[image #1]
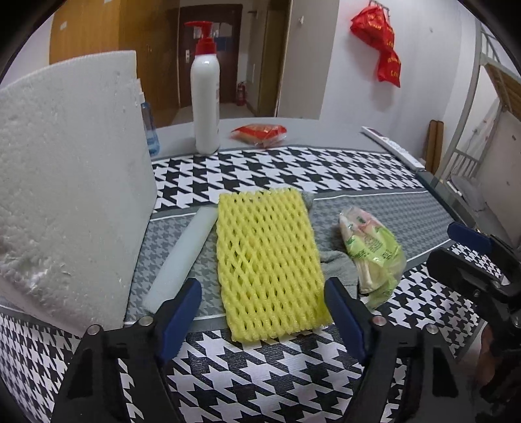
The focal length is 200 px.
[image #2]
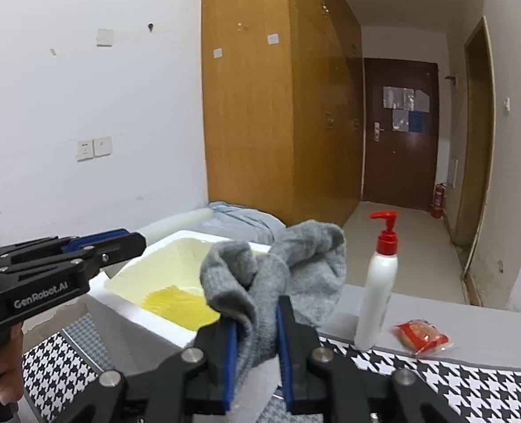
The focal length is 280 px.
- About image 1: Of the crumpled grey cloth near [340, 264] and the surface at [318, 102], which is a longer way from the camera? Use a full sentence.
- Of the two, the crumpled grey cloth near [340, 264] and the surface at [318, 102], the farther is the surface at [318, 102].
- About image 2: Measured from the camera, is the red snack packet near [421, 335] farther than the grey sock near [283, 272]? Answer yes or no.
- yes
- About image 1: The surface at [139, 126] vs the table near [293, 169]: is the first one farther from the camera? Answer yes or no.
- no
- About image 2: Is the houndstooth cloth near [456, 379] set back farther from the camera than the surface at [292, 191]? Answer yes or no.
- no
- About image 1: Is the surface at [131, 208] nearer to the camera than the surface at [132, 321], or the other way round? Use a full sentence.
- Between the surface at [131, 208] and the surface at [132, 321], the nearer to the camera turns out to be the surface at [132, 321].
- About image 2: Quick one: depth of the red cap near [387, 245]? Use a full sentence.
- The depth of the red cap near [387, 245] is 307 millimeters.
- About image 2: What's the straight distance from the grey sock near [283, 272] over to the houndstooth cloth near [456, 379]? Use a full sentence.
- The segment joining the grey sock near [283, 272] and the houndstooth cloth near [456, 379] has a length of 346 millimeters.
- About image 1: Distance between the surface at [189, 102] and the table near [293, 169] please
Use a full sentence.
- The direct distance between the surface at [189, 102] and the table near [293, 169] works out to 3675 millimeters.
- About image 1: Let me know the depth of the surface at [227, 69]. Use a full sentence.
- The distance from the camera to the surface at [227, 69] is 2647 millimeters.
